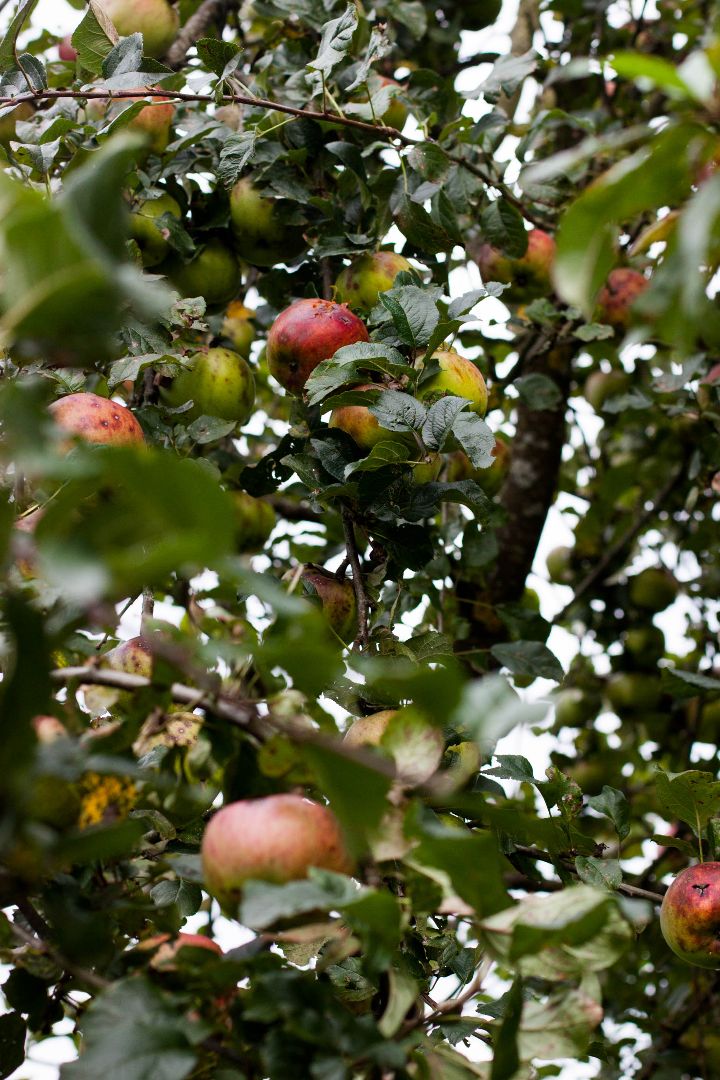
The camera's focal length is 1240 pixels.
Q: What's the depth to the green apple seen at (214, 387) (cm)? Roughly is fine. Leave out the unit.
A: 97
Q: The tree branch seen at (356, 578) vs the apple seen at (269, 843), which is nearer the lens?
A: apple
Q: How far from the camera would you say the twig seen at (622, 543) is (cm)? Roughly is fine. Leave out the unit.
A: 151
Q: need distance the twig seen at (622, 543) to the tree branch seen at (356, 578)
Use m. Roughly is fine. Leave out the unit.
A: 0.73
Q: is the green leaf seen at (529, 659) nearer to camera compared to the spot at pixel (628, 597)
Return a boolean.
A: True
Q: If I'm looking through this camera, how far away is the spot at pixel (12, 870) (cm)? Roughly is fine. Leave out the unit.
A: 57
